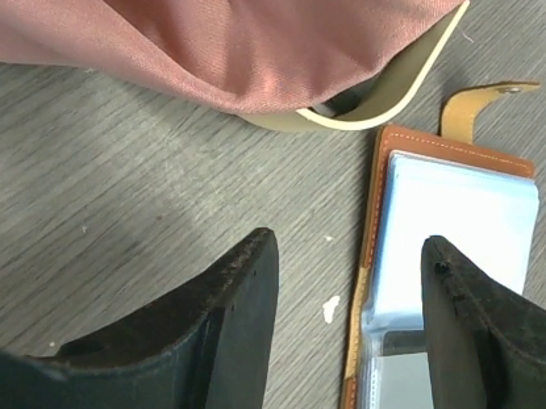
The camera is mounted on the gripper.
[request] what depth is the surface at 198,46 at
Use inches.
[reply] 4.7 in or so.
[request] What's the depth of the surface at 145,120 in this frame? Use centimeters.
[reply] It's about 18.0 cm away.
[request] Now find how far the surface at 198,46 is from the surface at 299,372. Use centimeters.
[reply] About 13.6 cm, straight-line.
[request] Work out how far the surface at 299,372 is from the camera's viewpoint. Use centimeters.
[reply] Somewhere near 21.4 cm.
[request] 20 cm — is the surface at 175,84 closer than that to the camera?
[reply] Yes.
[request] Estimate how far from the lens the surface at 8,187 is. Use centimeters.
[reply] Roughly 16.2 cm.
